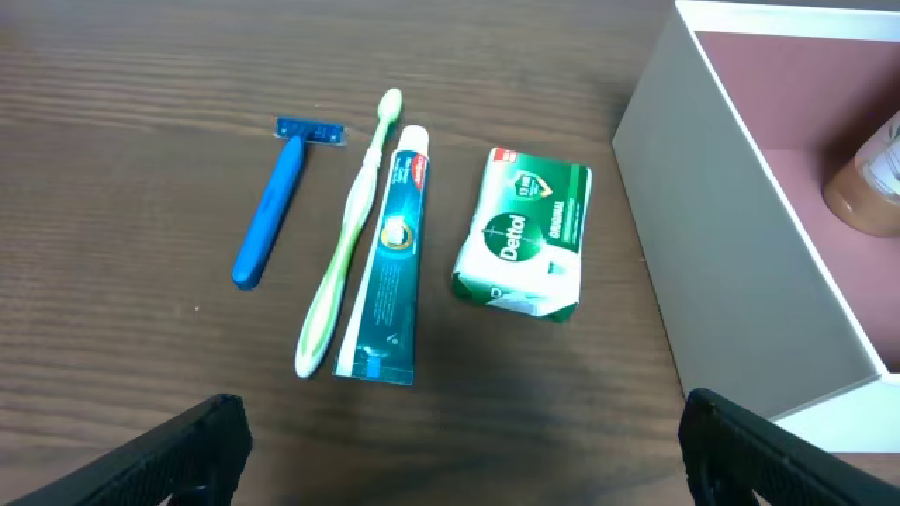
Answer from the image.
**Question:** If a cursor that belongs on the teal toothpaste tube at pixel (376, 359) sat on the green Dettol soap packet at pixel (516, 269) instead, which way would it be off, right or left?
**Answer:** right

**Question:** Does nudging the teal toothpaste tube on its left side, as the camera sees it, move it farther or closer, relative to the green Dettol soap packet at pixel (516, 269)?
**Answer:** closer

